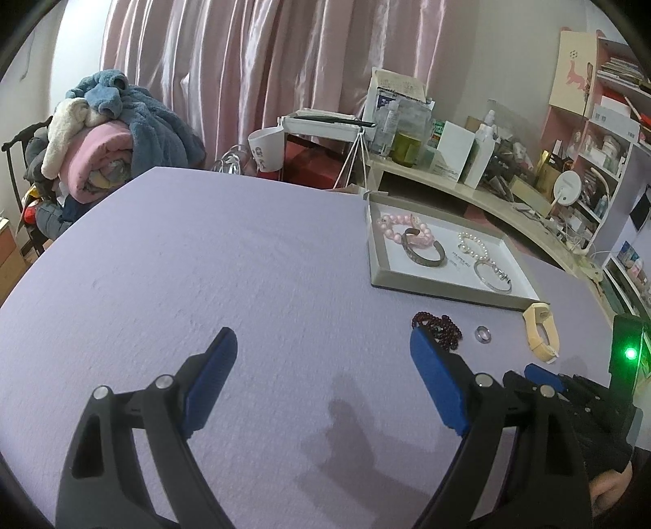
- I'd like the distance from the camera to the spot at pixel column 225, row 349. Use a full sentence.
- The scene depth at the spot at pixel column 225, row 349 is 95 millimetres.
- Estimate the distance between the camera and the spot at pixel column 315, row 135. Use a full sentence.
- Judging by eye, the spot at pixel column 315, row 135 is 592 millimetres from the camera.
- How far does the camera sit from the spot at pixel column 310, row 203? Use a full sentence.
- The image puts the spot at pixel column 310, row 203 at a depth of 384 millimetres.
- Depth of the spot at pixel column 335, row 329 from the viewer? Use a full sentence.
- The camera sees the spot at pixel column 335, row 329 at a depth of 219 millimetres.
- the depth at the spot at pixel column 392, row 237? Use a full sentence.
- The distance from the camera to the spot at pixel column 392, row 237 is 344 millimetres.
